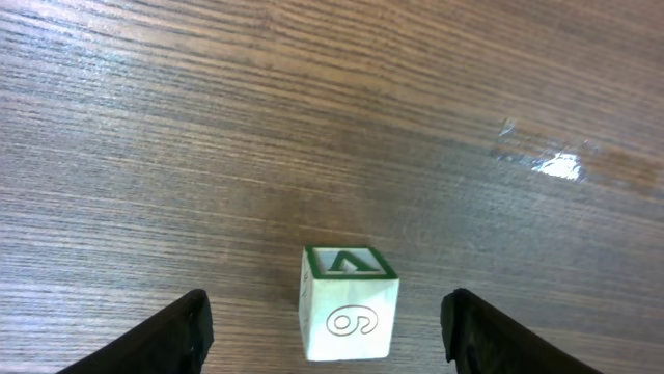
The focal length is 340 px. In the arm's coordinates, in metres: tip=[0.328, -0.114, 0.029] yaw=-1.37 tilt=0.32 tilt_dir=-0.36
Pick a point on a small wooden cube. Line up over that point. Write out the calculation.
Small wooden cube: pixel (349, 279)
Spot straight below the gripper: (322, 284)
Offset right in the picture ≈ 0.008 m
Offset up in the picture ≈ 0.001 m
Picture right, in the arm's axes = (cos(yaw), sin(yaw)) = (cos(-1.37), sin(-1.37)) = (0.199, -0.980)
Picture up, in the arm's axes = (-sin(yaw), cos(yaw)) = (0.980, 0.199)
Move = offset right * picture right + offset up * picture up = 0.008 * (0.199, -0.980) + 0.001 * (0.980, 0.199) = (0.003, -0.008) m
New position = tip + move = (0.328, -0.114) + (0.003, -0.008) = (0.331, -0.122) m
Distance to move = sqrt(0.003^2 + (-0.008)^2) = 0.009 m
Lined up already (within 0.02 m)? 0.009 < 0.02, so yes
